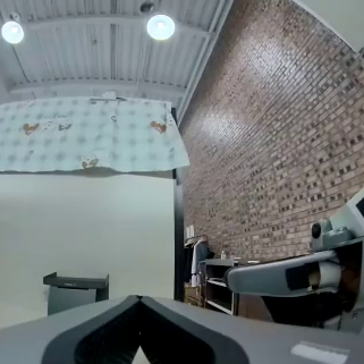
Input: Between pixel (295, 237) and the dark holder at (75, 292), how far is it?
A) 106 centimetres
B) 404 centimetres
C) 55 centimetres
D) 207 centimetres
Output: D
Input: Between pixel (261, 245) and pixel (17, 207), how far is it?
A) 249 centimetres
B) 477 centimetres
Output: A
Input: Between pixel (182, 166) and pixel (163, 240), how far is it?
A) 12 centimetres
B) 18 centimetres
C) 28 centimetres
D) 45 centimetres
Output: C
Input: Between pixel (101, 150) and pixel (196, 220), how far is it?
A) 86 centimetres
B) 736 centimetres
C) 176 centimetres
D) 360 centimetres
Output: D
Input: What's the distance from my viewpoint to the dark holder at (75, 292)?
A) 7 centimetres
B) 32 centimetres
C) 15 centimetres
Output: B
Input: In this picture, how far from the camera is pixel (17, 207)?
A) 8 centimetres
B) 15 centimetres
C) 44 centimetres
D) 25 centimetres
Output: C
